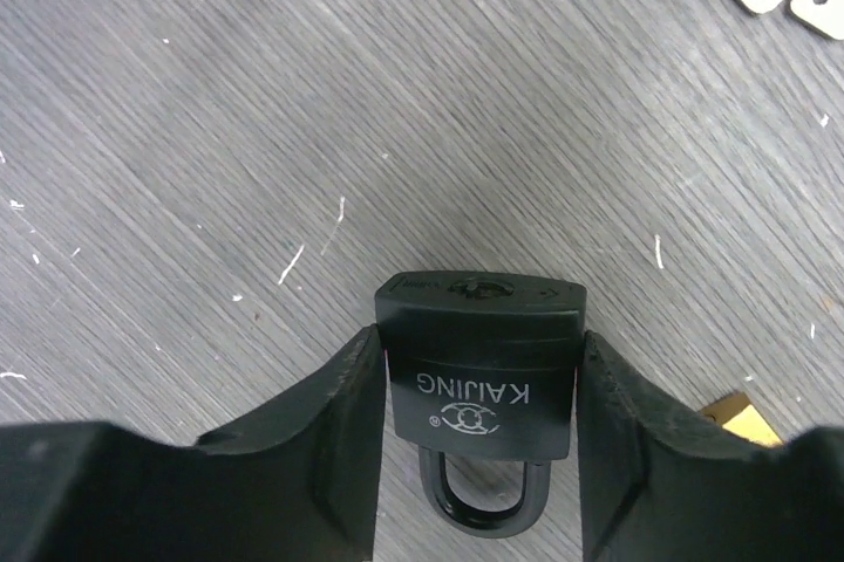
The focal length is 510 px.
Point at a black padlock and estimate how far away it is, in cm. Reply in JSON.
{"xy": [481, 330], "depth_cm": 12.7}
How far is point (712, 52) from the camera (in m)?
0.127
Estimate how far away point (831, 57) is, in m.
0.123
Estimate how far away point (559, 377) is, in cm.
13.0
